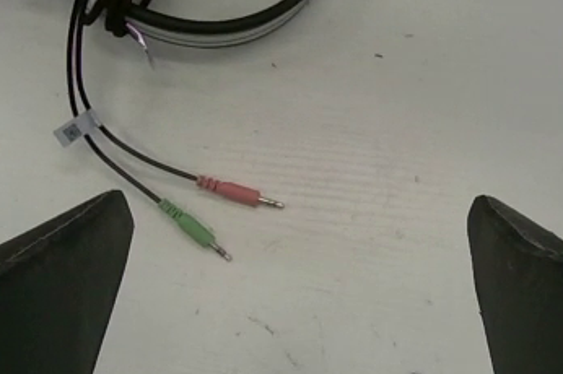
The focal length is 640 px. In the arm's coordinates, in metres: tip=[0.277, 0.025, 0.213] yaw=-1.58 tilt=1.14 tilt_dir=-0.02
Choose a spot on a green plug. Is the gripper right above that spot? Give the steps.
Green plug: at (186, 223)
Spot straight below the gripper: (307, 262)
Error right in the picture ≈ -0.065 m
Error up in the picture ≈ 0.019 m
Picture right, in the arm's axes = (cos(yaw), sin(yaw)) = (cos(-1.58), sin(-1.58)) = (-0.009, -1.000)
Picture up, in the arm's axes = (-sin(yaw), cos(yaw)) = (1.000, -0.009)
Move = error right × picture right + error up × picture up = -0.065 × (-0.009, -1.000) + 0.019 × (1.000, -0.009) = (0.020, 0.065) m
Target = tip + move = (0.277, 0.025) + (0.020, 0.065) = (0.297, 0.090) m
Length of the move = √(0.020² + 0.065²) = 0.068 m
Lined up (within 0.02 m)? 0.068 ≥ 0.02, so no
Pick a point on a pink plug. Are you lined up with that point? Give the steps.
Pink plug: at (230, 191)
Spot straight below the gripper: (307, 262)
Error right in the picture ≈ -0.042 m
Error up in the picture ≈ 0.038 m
Picture right, in the arm's axes = (cos(yaw), sin(yaw)) = (cos(-1.58), sin(-1.58)) = (-0.009, -1.000)
Picture up, in the arm's axes = (-sin(yaw), cos(yaw)) = (1.000, -0.009)
Move = error right × picture right + error up × picture up = -0.042 × (-0.009, -1.000) + 0.038 × (1.000, -0.009) = (0.038, 0.042) m
Target = tip + move = (0.277, 0.025) + (0.038, 0.042) = (0.315, 0.067) m
Length of the move = √(0.038² + 0.042²) = 0.057 m
Lined up (within 0.02 m)? 0.057 ≥ 0.02, so no
